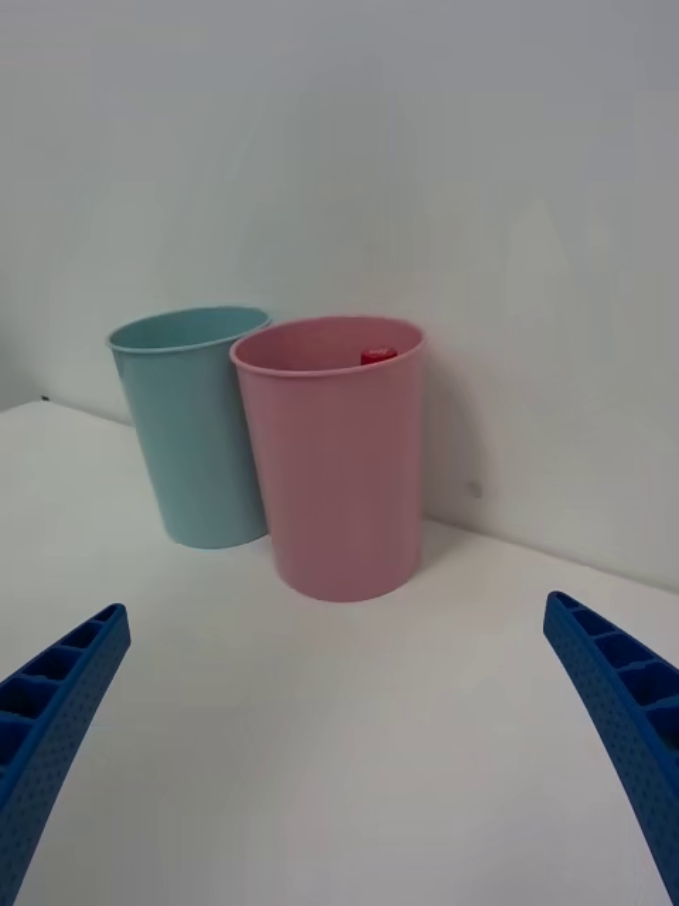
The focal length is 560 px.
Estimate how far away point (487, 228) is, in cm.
44.5
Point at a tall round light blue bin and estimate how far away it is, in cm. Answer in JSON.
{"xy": [183, 391], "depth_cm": 50.0}
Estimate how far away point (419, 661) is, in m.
0.431
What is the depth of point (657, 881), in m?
0.289
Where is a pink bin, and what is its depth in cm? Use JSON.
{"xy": [338, 460], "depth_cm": 43.5}
